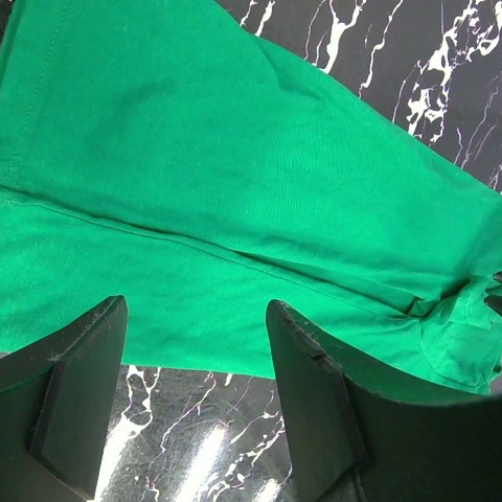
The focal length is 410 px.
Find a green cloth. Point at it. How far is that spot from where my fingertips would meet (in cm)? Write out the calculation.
Where the fingertips would meet: pixel (196, 307), depth ≈ 14.9 cm
Green cloth: pixel (163, 161), depth ≈ 22.7 cm
Ahead = object depth − fingertip depth = 22.7 − 14.9 = 7.8 cm
Right of the fingertips ≈ -1.9 cm
Down from the fingertips ≈ -7.1 cm
Total distance = √(ahead² + right² + down²) = √(7.8² + (-1.9)² + (-7.1)²) = 10.7 cm
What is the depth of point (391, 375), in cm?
7.9
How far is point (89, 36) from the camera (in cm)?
19.0
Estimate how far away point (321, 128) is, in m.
0.263
